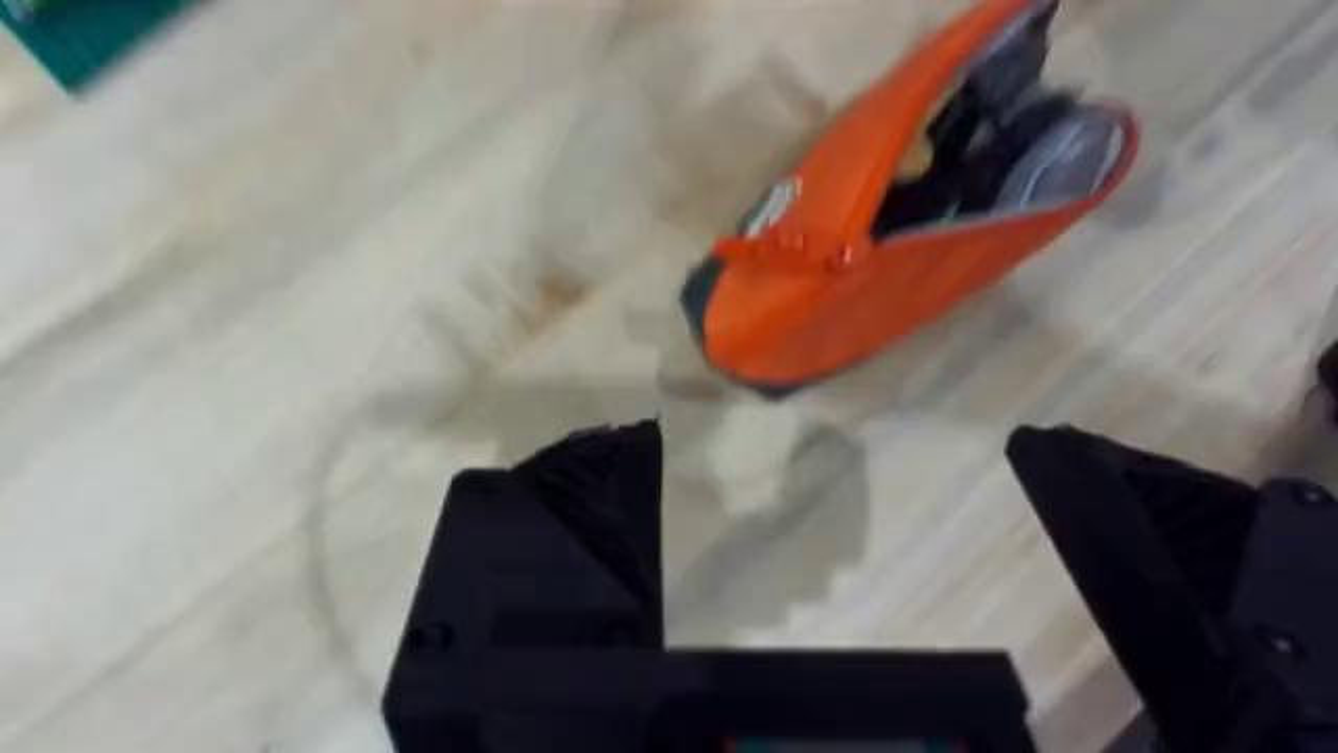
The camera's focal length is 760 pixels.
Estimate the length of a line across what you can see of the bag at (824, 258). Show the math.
True span ≈ 22.5 cm
Endpoints: (700, 349), (1055, 90)
Span in pixels = √((1055 - 700)² + (349 - 90)²) = 439 px
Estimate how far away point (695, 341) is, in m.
0.393
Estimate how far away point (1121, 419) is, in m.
0.429
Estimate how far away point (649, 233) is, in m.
0.395
